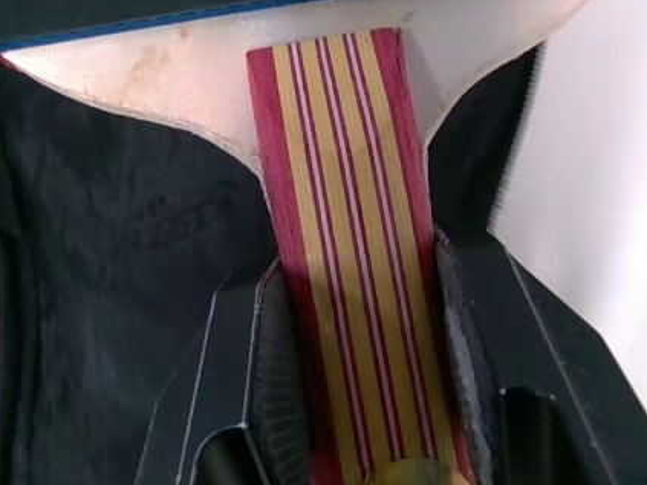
The distance from the camera to pixel 92,308 minus the distance to pixel 442,419 comes out to 0.060 metres.
The estimated distance from pixel 369,8 to pixel 442,419 is 0.066 metres.
Pixel 422,218 is at a depth of 0.090 metres.
